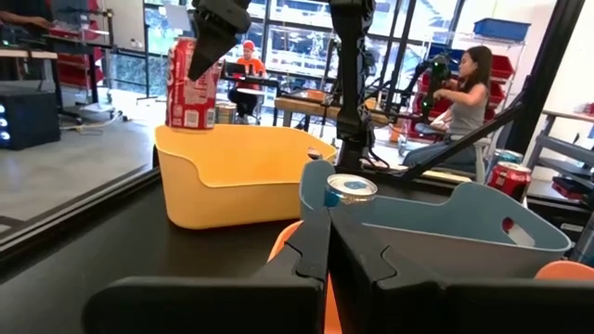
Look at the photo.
Seen from the camera, in which direction would pushing the red can at (190, 94) sideways first bring it nearer to the blue soda can at (351, 189): right or left?
right
Would the blue soda can at (351, 189) survive a crop that discards everything to the left of the gripper?
yes
Would packing the red can at (190, 94) away shrink the tally of items left of the gripper in the camera's view?
yes
